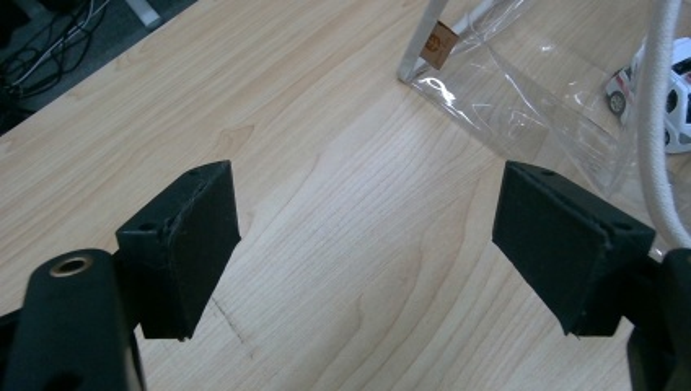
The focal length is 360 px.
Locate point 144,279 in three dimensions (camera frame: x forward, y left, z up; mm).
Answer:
(70, 40, -17)

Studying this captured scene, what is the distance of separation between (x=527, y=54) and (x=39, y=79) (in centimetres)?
186.5

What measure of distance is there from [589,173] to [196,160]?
0.921 feet

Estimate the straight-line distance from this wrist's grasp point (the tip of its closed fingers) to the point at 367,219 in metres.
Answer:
0.13

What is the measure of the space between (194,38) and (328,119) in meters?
0.18

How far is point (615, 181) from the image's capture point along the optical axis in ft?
0.72

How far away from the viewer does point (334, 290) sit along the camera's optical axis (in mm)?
220

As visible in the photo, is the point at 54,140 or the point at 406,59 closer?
the point at 406,59

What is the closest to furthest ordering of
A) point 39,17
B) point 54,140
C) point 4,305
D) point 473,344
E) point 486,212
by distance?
1. point 473,344
2. point 486,212
3. point 4,305
4. point 54,140
5. point 39,17

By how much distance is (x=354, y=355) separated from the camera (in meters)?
0.20

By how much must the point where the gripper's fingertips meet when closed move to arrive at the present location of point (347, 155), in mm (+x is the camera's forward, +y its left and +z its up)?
(152, 3, 25)

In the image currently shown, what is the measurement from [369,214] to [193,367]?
0.14 metres

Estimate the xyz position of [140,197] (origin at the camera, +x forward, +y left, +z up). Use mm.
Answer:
(274, 160, -2)

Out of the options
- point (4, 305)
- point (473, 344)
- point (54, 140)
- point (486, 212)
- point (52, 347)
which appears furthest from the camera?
point (54, 140)

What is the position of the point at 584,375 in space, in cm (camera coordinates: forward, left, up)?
(18.2, -12.4, -9.3)

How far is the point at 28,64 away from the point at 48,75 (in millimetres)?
147

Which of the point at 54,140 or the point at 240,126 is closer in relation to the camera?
the point at 240,126

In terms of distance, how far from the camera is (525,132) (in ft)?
0.80

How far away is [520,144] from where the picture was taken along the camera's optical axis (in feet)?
0.79

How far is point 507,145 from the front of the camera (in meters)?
0.24

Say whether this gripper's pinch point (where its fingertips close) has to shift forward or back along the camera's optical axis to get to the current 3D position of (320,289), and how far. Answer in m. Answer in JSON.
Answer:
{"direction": "forward", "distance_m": 0.114}

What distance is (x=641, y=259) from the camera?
0.222ft

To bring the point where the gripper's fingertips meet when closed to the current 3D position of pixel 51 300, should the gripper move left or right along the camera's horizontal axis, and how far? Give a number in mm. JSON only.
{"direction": "left", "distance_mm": 53}

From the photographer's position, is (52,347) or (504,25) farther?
(504,25)

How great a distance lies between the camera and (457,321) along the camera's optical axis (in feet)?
0.66

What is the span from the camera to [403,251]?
0.734 feet

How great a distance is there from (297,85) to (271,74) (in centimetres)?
3.0
